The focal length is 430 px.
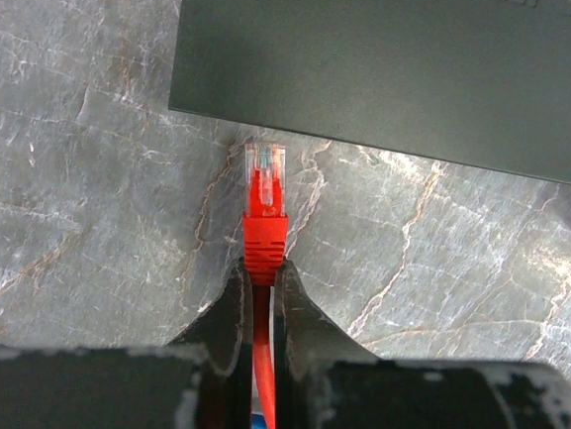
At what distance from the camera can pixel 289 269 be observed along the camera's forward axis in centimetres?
13.2

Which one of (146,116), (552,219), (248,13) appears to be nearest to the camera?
(248,13)

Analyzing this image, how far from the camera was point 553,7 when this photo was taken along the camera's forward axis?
121mm

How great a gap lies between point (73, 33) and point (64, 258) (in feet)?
0.241

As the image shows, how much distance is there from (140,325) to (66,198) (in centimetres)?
5.1

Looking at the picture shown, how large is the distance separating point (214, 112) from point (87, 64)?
48 millimetres

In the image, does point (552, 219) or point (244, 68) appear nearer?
point (244, 68)

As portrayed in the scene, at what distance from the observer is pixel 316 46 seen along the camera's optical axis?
0.117 metres

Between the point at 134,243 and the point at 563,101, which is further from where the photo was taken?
the point at 134,243

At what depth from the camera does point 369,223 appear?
6.00 inches

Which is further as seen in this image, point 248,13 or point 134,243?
point 134,243

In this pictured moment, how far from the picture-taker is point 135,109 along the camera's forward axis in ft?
0.448

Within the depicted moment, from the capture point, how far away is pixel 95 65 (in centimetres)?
13.3

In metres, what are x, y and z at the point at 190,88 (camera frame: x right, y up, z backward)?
(-0.026, 0.035, -0.117)

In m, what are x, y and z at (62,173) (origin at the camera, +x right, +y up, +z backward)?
(-0.074, 0.013, -0.139)

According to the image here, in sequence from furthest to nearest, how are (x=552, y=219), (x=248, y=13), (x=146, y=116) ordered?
(x=552, y=219)
(x=146, y=116)
(x=248, y=13)

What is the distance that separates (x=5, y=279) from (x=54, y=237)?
0.024m

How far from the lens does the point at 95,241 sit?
5.71 inches

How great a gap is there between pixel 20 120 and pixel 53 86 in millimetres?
16

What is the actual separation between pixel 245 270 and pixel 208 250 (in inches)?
0.95

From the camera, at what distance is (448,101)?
0.124 m

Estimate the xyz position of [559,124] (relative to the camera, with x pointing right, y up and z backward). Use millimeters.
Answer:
(80, 26, -128)

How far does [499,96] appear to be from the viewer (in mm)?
125
